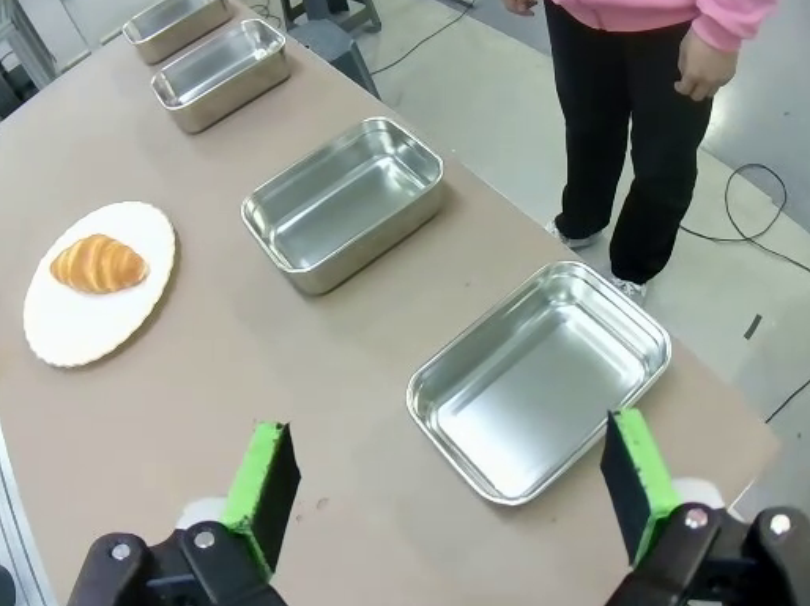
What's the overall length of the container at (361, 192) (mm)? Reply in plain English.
At full length, the container at (361, 192) measures close to 190 mm.
